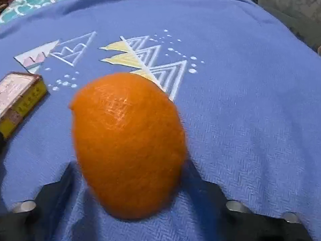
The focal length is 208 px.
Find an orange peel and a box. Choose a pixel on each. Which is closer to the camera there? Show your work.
Orange peel: at (130, 146), depth ≈ 9.7 cm
Box: at (2, 106), depth ≈ 17.0 cm
Compare the depths: 9.7 < 17.0
Closer: orange peel
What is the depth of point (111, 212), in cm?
11.3
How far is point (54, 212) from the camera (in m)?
0.077
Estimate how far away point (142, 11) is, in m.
0.346
